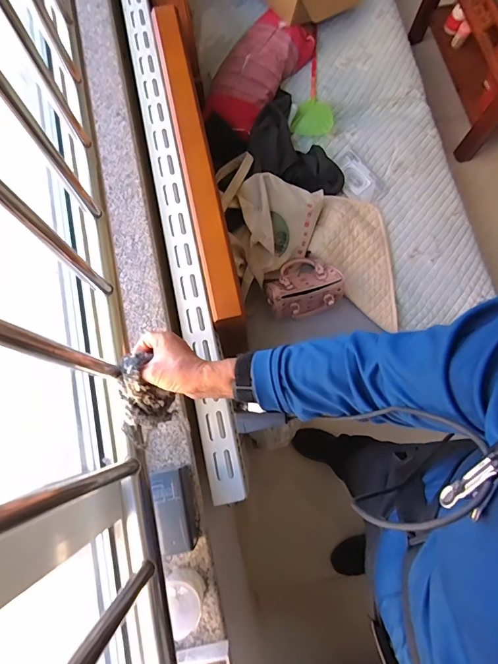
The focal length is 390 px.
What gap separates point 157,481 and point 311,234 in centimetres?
74.7

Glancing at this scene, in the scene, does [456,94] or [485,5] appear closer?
[485,5]

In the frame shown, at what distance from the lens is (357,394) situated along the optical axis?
40.5 cm

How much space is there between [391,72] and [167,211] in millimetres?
1018

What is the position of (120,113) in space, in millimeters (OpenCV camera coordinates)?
(-274, -466, 834)

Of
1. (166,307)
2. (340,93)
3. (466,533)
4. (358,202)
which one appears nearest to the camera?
(466,533)

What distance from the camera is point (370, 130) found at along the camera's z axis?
3.958 feet

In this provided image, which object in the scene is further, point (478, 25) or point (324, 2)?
point (478, 25)

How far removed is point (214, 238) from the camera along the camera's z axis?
2.420ft

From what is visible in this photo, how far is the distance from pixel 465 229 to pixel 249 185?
2.187 feet

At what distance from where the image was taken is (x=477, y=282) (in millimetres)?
1153

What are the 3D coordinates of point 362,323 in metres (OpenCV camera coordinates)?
(0.315, -0.025, 1.081)

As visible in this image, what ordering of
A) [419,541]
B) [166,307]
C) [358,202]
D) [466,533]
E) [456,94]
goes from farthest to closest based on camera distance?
[456,94] → [358,202] → [166,307] → [419,541] → [466,533]

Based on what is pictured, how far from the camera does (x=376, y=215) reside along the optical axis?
1.146m

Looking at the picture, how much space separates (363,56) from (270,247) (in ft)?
2.686

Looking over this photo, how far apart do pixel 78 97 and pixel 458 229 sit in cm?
104.1

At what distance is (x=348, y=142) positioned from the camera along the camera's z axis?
120.0cm

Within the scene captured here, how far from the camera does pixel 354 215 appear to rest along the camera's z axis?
3.668 feet

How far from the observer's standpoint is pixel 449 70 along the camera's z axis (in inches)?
64.54

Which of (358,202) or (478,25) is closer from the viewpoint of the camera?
(358,202)

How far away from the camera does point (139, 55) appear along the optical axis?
899mm

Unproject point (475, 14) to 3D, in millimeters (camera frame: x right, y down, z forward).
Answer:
(844, -1182, 1451)

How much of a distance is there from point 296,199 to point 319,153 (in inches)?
8.23
